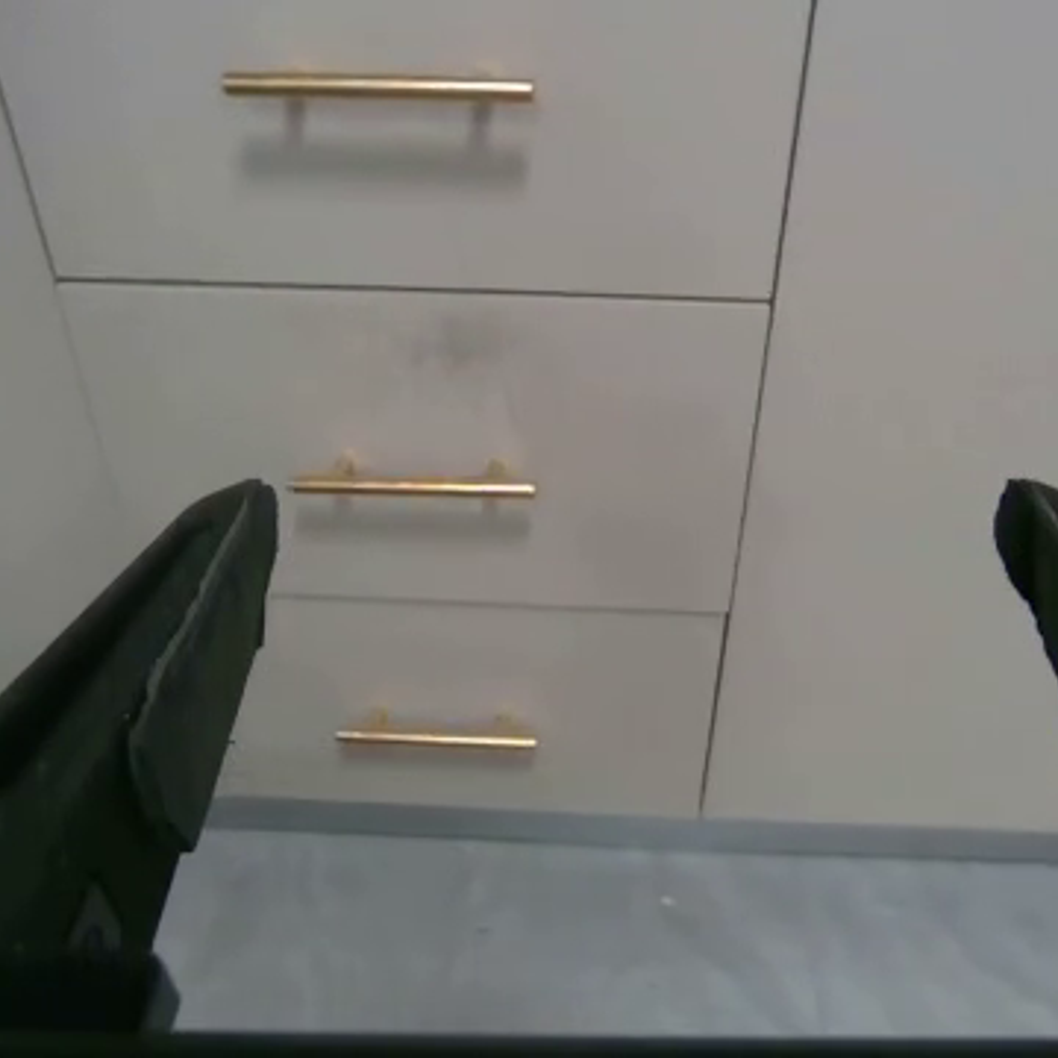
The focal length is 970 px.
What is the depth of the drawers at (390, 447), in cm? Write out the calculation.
Physical size ≈ 39.4 cm
Opposite edges: (103, 439), (746, 458)
Apparent size = √((746 − 103)² + (458 − 439)²) = 643 px
Depth = focal length × physical size ÷ apparent size = 970 × 39.4 ÷ 643 = 59.4 cm
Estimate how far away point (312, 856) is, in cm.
79.3
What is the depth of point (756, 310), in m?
0.531
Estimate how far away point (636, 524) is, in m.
0.616
